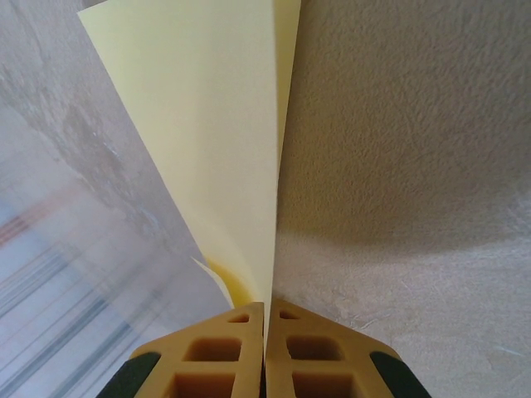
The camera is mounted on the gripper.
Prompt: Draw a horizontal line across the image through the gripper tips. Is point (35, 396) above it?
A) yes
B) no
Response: B)

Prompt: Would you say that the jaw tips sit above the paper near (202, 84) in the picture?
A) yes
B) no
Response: B)

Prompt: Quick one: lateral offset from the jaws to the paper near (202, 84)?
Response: left by 18 millimetres

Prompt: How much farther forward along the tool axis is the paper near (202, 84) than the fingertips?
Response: 25 millimetres

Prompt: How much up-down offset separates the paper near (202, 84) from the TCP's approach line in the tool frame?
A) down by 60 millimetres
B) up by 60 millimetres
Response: B)

